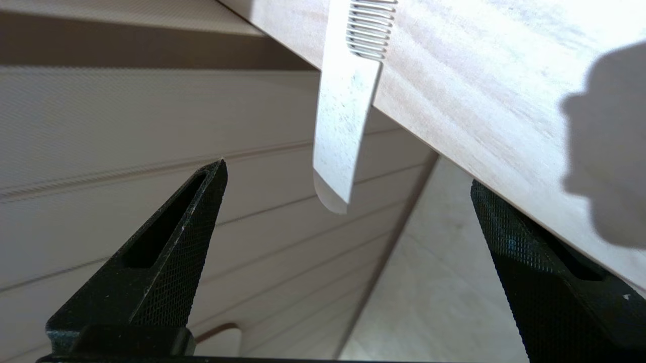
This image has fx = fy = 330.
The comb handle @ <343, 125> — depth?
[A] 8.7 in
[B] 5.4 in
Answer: [B]
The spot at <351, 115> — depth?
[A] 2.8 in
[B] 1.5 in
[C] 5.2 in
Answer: [C]
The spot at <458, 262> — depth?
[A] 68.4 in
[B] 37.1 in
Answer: [B]
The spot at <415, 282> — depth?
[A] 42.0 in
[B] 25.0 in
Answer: [A]
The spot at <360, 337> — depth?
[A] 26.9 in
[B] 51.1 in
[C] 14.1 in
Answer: [B]
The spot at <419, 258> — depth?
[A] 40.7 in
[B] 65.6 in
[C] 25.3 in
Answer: [A]
